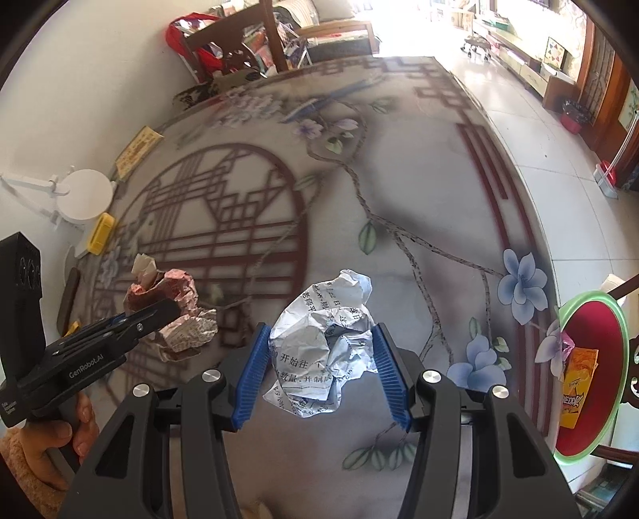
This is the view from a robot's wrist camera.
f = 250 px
From where the picture was taken, the spot at (276, 422) is about 17.1 centimetres away.
The depth of the spot at (245, 286) is 22.5 centimetres.
Between the spot at (188, 81) and the spot at (476, 95), the one closer to the camera is the spot at (188, 81).
The vector from the spot at (361, 474) to the spot at (476, 95) has a length of 221.7 centimetres.
The camera is separated from the spot at (442, 174) by 21.5 centimetres.
The estimated depth of the spot at (475, 296) from the camera is 16.8 centimetres.
From the lens, the spot at (361, 474) is about 13.9 centimetres away.
